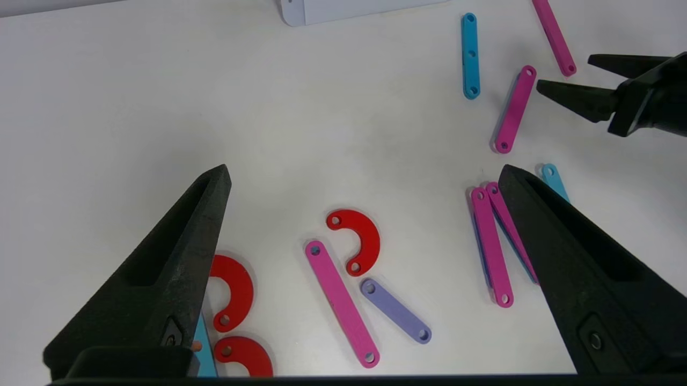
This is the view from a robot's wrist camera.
The spot at pixel (x=203, y=78) nearer to the lens than the spot at pixel (x=107, y=257)?
=> no
At what distance from the camera does the spot at pixel (x=164, y=46) appear? [cm] A rough figure will do. Answer in a sentence.
=> I'd say 37 cm.
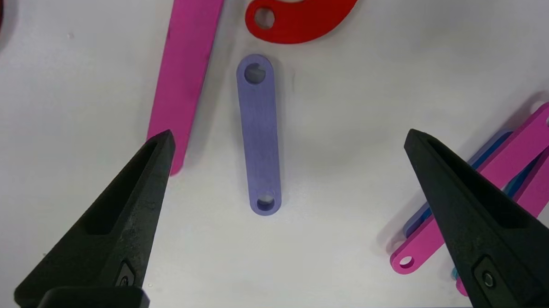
The spot at pixel (x=204, y=268) nearer to the lens than the spot at pixel (x=152, y=127)?
=> no
At what distance from the camera does the spot at pixel (x=271, y=85) appear? [cm] A rough figure will do. Answer in a sentence.
=> I'd say 15 cm.
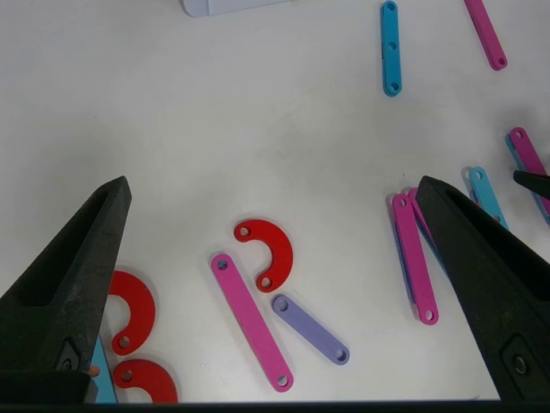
The spot at pixel (x=263, y=236) nearer to the lens than the spot at pixel (x=446, y=74)?
=> yes
At what distance from the camera does the spot at pixel (x=198, y=185) appear? [cm] A rough figure will do. Answer in a sentence.
=> I'd say 35 cm.
